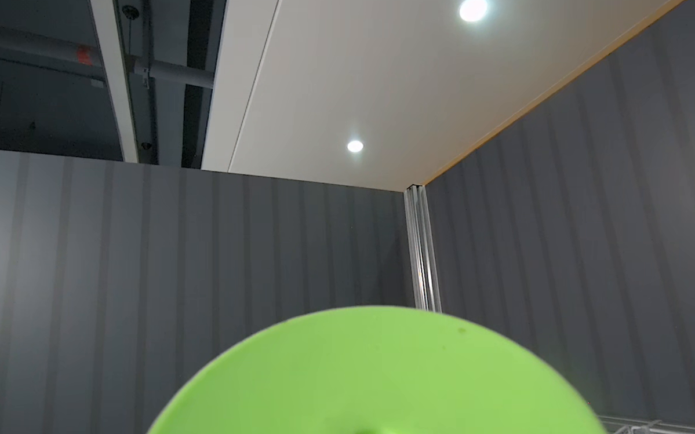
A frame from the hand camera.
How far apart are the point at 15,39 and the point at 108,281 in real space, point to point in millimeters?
2338
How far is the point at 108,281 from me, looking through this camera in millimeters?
670
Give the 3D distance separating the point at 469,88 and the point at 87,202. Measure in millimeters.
658
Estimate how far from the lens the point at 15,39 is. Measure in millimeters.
2302
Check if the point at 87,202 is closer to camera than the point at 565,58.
Nope.
